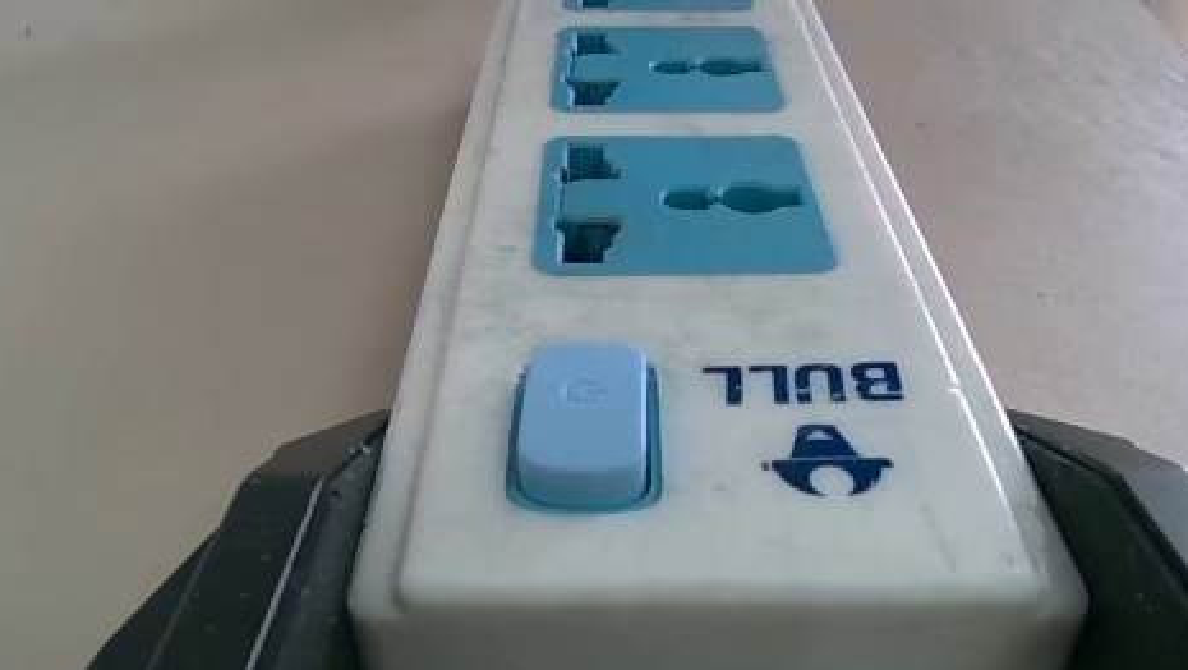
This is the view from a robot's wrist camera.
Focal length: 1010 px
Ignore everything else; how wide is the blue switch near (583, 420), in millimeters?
I'd say 11 mm.

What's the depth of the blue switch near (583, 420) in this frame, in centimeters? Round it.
Somewhere near 9 cm.

